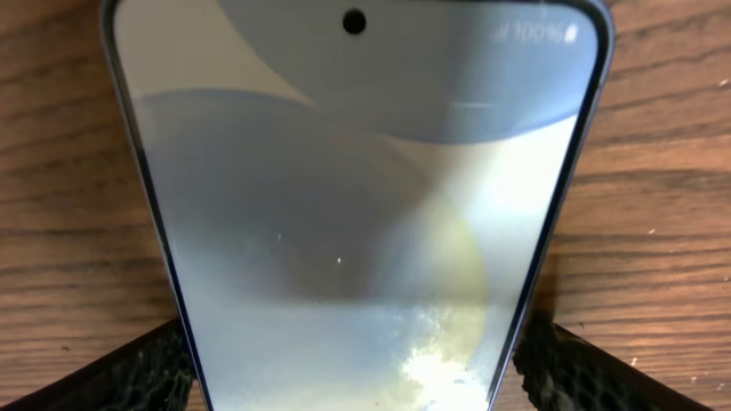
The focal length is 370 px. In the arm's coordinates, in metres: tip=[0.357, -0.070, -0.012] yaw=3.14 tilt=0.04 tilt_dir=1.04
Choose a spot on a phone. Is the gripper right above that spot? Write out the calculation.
Phone: at (356, 129)
Going straight down, the gripper lands at: (362, 337)
Offset right in the picture ≈ -0.001 m
Offset up in the picture ≈ 0.056 m
Picture right, in the arm's axes = (cos(yaw), sin(yaw)) = (cos(3.14), sin(3.14)) = (-1.000, 0.002)
Picture up, in the arm's axes = (-sin(yaw), cos(yaw)) = (-0.002, -1.000)
Move = offset right * picture right + offset up * picture up = -0.001 * (-1.000, 0.002) + 0.056 * (-0.002, -1.000) = (0.001, -0.056) m
Target = tip + move = (0.357, -0.070) + (0.001, -0.056) = (0.358, -0.126) m
Distance to move = sqrt(0.001^2 + (-0.056)^2) = 0.056 m
Lined up (within 0.02 m)? 0.056 >= 0.02, so no
